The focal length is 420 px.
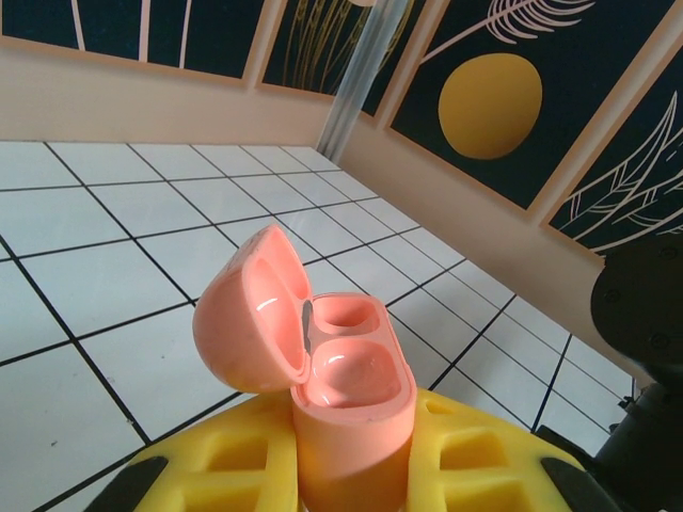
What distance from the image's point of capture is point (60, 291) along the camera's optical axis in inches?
13.01

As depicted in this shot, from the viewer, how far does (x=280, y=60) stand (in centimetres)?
68.8

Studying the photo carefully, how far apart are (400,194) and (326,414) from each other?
0.812 meters

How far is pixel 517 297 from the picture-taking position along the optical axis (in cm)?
68.7

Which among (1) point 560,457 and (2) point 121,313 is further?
(2) point 121,313

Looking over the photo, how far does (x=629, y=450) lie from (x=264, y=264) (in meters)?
0.226

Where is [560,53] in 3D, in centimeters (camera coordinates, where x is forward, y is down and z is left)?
(65.5, -32.1, -34.7)

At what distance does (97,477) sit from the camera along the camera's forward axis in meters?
0.238

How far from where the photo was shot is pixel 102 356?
0.985 ft

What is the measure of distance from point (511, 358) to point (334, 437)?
1.701ft

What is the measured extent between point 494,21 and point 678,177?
0.374 m

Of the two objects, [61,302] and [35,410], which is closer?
[35,410]

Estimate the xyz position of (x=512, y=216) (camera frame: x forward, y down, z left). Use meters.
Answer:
(0.739, -0.074, -0.304)

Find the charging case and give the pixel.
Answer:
[353, 400]

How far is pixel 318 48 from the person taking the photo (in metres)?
0.737

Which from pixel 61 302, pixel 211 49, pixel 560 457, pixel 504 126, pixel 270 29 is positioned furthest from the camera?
pixel 504 126

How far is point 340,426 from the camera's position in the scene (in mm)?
62

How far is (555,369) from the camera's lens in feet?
1.794
